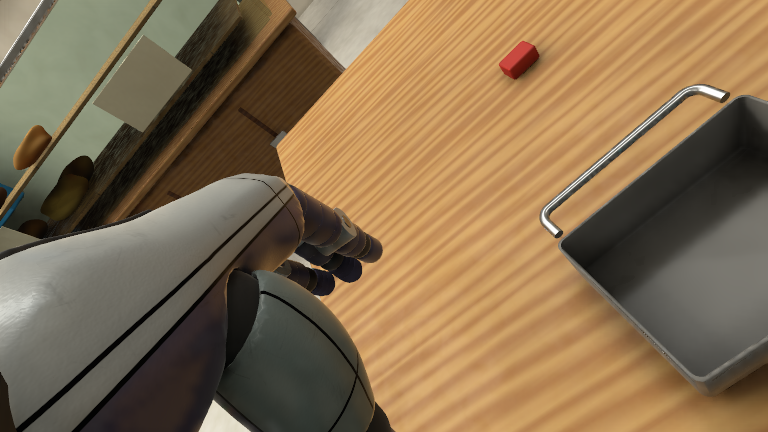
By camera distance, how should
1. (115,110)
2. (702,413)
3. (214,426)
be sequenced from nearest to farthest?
(702,413) → (115,110) → (214,426)

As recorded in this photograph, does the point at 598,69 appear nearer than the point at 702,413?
No

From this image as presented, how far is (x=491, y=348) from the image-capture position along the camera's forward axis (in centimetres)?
44.9

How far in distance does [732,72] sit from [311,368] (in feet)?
1.810

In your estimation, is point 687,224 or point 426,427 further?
point 426,427

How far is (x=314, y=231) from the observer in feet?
0.486

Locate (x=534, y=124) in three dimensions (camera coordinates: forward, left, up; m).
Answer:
(0.556, -0.217, 0.132)

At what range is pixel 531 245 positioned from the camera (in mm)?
475

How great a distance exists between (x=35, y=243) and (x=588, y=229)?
401 mm

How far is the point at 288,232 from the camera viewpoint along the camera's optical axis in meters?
0.110

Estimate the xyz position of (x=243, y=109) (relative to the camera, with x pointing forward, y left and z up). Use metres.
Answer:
(1.813, 0.661, 0.501)

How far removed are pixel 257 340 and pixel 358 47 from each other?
132.68 inches

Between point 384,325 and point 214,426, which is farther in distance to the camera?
point 214,426

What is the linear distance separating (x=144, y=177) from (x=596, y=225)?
205.3cm

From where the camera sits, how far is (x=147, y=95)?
1.601 meters

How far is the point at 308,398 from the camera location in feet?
0.261

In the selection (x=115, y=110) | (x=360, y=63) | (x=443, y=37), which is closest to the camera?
(x=443, y=37)

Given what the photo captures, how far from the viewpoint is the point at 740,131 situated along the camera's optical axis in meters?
0.361

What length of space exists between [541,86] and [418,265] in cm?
32.7

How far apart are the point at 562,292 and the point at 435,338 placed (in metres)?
0.168

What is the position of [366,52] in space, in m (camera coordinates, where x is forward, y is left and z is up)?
(1.011, 0.046, 0.429)

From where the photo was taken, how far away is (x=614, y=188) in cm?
44.2

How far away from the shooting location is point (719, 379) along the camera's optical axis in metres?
0.275
